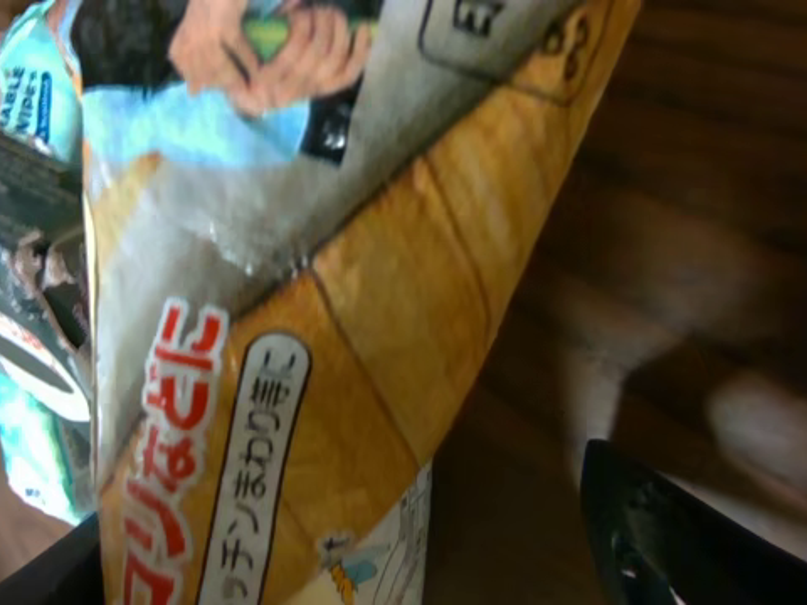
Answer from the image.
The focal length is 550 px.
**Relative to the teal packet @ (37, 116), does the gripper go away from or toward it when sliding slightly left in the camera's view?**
toward

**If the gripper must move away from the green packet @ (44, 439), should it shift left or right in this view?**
right

